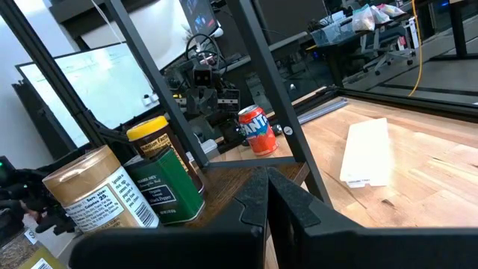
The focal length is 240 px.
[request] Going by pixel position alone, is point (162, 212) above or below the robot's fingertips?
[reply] Below.
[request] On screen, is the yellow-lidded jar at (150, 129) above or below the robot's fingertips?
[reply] Above.
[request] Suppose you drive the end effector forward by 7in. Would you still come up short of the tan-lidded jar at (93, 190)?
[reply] Nope.
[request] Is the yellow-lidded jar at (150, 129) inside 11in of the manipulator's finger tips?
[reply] Yep.
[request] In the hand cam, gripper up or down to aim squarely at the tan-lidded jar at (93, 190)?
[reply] down
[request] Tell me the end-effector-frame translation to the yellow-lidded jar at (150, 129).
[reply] 4.6in to the left, 1.3in down and 6.4in forward.
